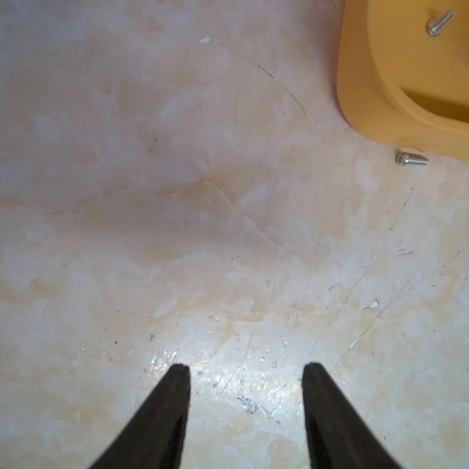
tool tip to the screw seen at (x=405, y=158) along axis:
14.2 cm
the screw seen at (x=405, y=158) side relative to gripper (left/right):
right
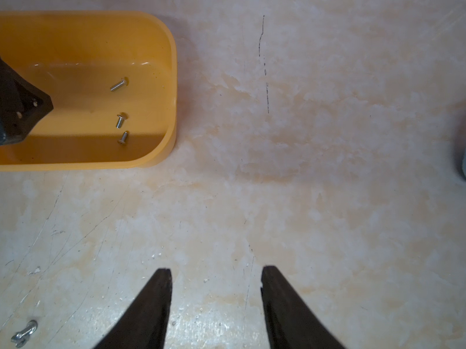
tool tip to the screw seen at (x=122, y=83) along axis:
22.6 cm
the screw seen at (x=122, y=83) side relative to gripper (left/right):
left
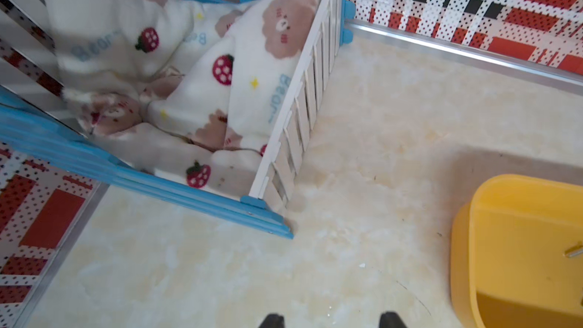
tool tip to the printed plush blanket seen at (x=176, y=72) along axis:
30.1 cm
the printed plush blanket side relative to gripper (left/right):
left
